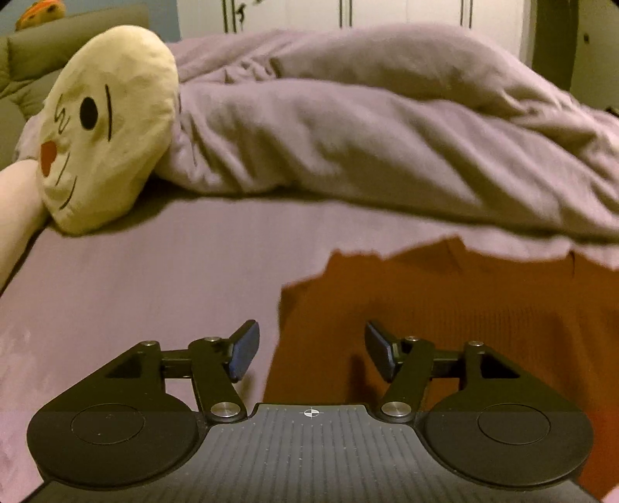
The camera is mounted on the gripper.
less depth (pixel <372, 14> vs the bunched purple duvet @ <368, 128>) ... the bunched purple duvet @ <368, 128>
pixel <317, 172> camera distance ... 32 cm
the purple bed sheet @ <154, 279> camera distance ... 26 cm
lens-to-pixel <253, 106> distance ... 31 cm
